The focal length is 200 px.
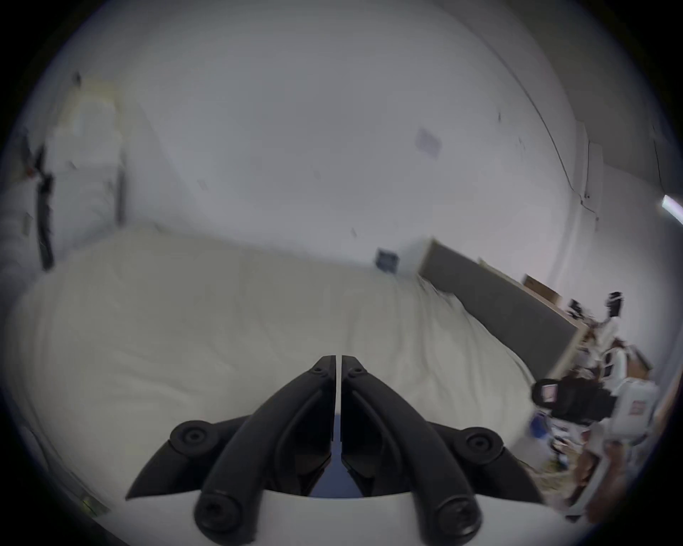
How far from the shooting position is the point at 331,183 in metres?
1.13

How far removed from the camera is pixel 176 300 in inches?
17.17

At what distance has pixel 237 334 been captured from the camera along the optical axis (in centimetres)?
43.4

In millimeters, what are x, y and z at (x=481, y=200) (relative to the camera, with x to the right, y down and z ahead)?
(1287, -676, 1494)

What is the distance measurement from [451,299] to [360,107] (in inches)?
50.44

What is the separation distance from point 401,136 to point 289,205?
868mm

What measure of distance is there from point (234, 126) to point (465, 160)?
5.510 feet

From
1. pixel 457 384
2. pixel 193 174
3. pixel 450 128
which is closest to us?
pixel 457 384

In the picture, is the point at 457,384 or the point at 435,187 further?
the point at 435,187

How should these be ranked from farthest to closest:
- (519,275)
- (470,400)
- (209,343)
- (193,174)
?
1. (519,275)
2. (193,174)
3. (470,400)
4. (209,343)

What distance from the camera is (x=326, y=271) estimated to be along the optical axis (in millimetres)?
1001

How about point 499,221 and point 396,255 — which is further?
point 499,221

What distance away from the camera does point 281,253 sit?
3.456ft

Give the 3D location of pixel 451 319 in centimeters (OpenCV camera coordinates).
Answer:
(54.2, 22.4, 88.5)

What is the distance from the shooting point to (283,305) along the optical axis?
0.61m

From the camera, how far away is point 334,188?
1.15m

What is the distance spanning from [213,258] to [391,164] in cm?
116.4

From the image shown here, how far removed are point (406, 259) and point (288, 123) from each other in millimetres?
1246

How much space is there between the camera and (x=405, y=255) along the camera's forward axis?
1489 mm

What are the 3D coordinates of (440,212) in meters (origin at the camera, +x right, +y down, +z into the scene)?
(0.779, -0.483, 1.427)

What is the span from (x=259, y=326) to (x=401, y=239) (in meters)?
1.21

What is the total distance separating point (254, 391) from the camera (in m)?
0.32

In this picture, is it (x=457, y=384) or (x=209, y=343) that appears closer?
(x=209, y=343)
